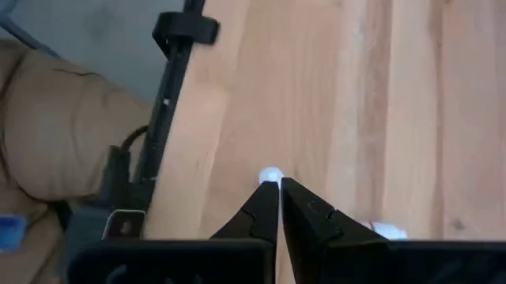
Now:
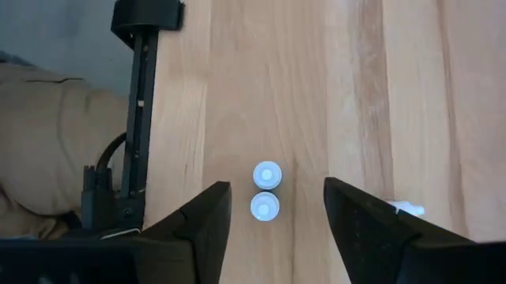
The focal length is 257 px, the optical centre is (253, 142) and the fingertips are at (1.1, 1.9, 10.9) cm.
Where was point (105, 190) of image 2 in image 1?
[123, 171]
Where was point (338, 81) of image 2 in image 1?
[344, 111]
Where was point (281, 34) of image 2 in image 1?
[300, 62]
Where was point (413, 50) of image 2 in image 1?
[412, 93]
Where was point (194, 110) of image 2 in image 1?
[213, 115]
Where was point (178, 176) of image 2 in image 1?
[189, 170]
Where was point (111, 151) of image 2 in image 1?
[134, 138]
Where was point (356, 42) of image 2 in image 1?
[363, 80]
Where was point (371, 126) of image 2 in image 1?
[369, 154]
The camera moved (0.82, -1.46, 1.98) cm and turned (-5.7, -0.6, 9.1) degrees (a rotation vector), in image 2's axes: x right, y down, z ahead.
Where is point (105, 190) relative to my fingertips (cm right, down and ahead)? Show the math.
In image 1: (123, 171)
Lens distortion: small
With the camera's turn undone = (123, 171) rotated by (5.7, 0.6, -9.1) degrees = (132, 165)
Disparity in x = 132 − 105 = 27 px
Pixels from centre = 132 − 253 = -121 px
Depth = (focal length × move right − pixels from centre × move ahead) / disparity = (257 × 0.82 − (-121) × 1.98) / 27 = (210.74 − (-239.58)) / 27 = 450.32 / 27 = 16.7 cm
Right of the camera ≈ -9.8 cm
Down from the camera ≈ 3.2 cm
Offset = (right, down, depth) − fingertips = (-9.8, 3.2, 16.7) − (1.1, 1.9, 10.9) = (-10.9, 1.3, 5.8) cm
Is that point where the fingertips would close? no
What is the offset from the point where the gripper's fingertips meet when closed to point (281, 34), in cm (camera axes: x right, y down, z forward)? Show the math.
In image 1: (300, 62)
Lens distortion: small
With the camera's turn undone = (300, 62) rotated by (5.7, 0.6, -9.1) degrees = (289, 26)
Disparity in x = 289 − 281 = 8 px, too small to triangulate
Depth ≈ 20.0 cm
Right of the camera = (x − centre x) × depth / focal length = (281 − 253) × 20.0 / 257 = 2.2 cm
Down from the camera = (y − centre y) × depth / focal length = (34 − 142) × 20.0 / 257 = -8.4 cm
Offset = (right, down, depth) − fingertips = (2.2, -8.4, 20.0) − (1.1, 1.9, 10.9) = (1.1, -10.3, 9.1) cm
Is that point where the fingertips would close? no
